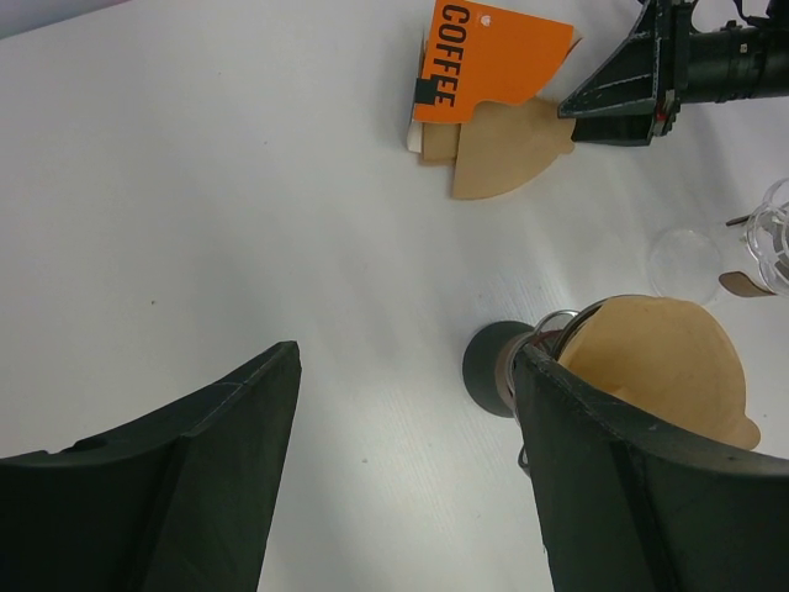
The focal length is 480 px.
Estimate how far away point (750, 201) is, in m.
0.506
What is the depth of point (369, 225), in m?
0.459
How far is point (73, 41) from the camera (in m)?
0.441
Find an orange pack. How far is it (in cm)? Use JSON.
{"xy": [486, 54], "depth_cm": 42.4}
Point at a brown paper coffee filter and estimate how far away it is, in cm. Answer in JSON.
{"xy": [658, 354], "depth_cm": 26.2}
